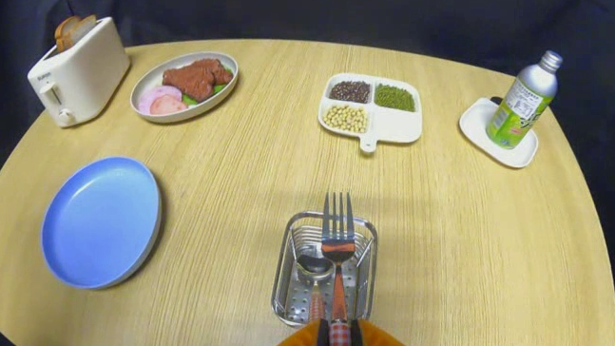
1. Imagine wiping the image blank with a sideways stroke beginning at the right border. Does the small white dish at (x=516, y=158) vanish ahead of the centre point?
yes
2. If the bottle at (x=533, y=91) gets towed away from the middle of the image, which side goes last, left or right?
left
